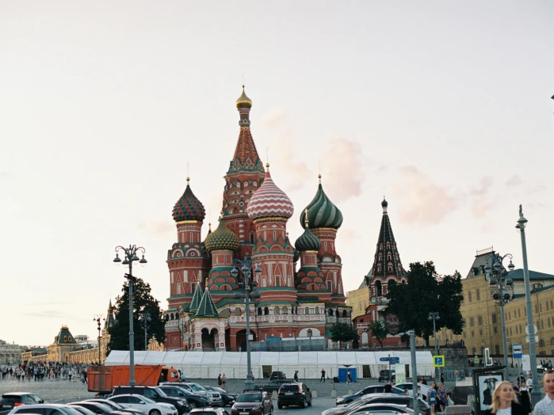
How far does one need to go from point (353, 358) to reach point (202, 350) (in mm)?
21516

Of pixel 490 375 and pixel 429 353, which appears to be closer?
pixel 490 375

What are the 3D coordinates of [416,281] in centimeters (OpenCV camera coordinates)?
(1323, 703, 7716)

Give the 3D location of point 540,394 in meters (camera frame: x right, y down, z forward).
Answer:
(8.24, 5.83, 25.36)

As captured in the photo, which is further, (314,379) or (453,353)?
(453,353)

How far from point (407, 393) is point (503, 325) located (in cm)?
549

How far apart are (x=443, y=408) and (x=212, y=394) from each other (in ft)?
37.7

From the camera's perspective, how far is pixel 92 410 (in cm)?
2659

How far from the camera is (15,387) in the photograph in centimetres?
5430

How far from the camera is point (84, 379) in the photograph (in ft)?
212

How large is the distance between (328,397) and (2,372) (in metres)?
42.8

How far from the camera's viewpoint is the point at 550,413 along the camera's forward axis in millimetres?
8958

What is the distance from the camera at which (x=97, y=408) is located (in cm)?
2674

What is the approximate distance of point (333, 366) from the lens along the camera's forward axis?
59237 mm

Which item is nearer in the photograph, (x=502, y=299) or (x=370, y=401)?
(x=370, y=401)

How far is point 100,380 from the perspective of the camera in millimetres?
44991

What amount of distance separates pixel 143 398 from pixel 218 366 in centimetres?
2977

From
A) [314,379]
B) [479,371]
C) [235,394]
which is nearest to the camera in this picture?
[479,371]

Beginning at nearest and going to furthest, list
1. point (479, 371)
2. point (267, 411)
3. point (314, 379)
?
1. point (479, 371)
2. point (267, 411)
3. point (314, 379)

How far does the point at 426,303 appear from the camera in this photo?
75218 millimetres

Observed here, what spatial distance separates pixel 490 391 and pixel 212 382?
38.5 m

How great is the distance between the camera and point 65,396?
146ft

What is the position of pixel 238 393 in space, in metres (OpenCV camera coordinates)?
(-2.33, 11.14, 48.87)
